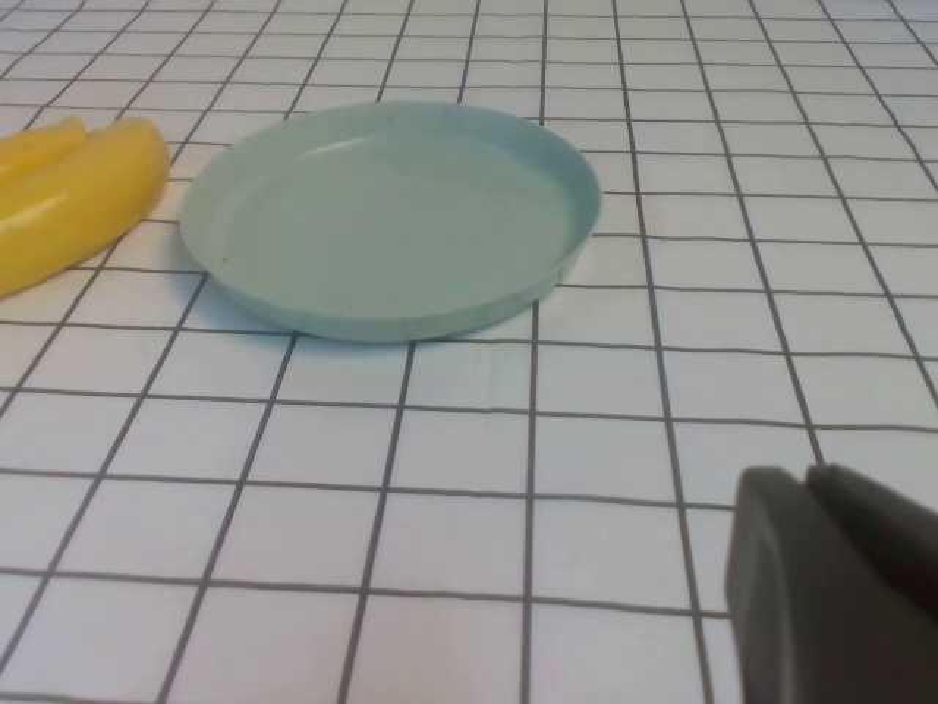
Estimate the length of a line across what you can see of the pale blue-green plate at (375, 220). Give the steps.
Physical size: about 18.7 cm
Opposite edges: (181, 222), (594, 222)
Size in the image = 594 - 181 = 413 px
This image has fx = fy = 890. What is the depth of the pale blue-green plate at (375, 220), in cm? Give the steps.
Depth = focal length * physical size / size in the image = 890 * 18.7 / 413 = 40.3 cm
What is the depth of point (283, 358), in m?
0.356
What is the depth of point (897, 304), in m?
0.378
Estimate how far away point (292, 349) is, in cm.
36.0
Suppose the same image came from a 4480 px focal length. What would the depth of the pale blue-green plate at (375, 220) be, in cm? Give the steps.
Depth = focal length * physical size / size in the image = 4480 * 18.7 / 413 = 202.8 cm
